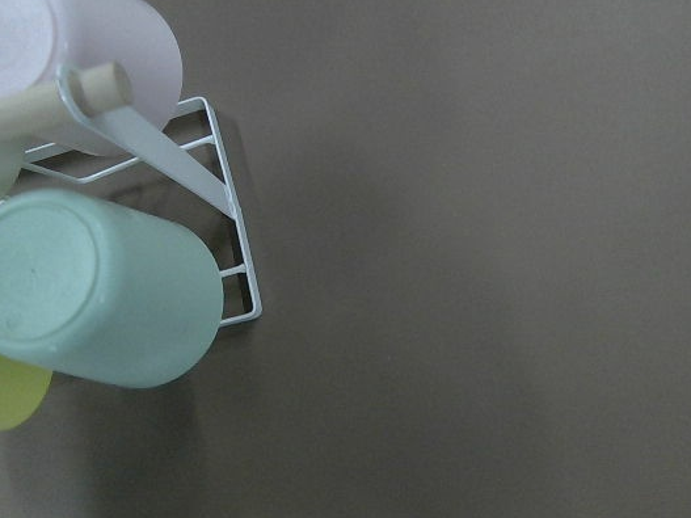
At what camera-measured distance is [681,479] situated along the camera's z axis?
310mm

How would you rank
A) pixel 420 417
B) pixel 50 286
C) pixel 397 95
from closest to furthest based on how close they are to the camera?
pixel 50 286, pixel 420 417, pixel 397 95

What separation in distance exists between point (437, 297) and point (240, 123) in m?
0.153

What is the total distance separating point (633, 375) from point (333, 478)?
0.167 meters

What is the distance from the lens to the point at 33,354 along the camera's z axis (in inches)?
7.31

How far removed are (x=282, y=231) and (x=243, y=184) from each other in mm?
37

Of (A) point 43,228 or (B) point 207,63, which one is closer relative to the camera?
(A) point 43,228

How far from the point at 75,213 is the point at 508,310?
227 mm

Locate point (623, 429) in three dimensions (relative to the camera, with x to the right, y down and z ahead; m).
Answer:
(0.143, 0.088, 0.317)

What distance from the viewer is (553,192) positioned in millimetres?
338

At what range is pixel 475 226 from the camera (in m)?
0.340

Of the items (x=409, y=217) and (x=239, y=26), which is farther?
(x=239, y=26)

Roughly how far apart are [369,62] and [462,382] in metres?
0.190

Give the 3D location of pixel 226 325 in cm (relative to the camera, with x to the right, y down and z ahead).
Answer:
(-6.8, 3.8, 34.3)

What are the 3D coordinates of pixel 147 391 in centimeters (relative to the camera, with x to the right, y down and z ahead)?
(-11.3, 7.6, 34.4)

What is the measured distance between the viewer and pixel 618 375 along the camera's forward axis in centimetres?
32.1

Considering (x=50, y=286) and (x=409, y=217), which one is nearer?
(x=50, y=286)

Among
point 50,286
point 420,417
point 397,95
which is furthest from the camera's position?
point 397,95

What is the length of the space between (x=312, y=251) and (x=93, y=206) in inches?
6.47

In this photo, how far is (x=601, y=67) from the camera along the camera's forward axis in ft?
1.135

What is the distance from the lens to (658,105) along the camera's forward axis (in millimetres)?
340

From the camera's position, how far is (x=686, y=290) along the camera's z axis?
1.064 ft

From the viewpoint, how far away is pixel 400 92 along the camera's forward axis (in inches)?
13.97
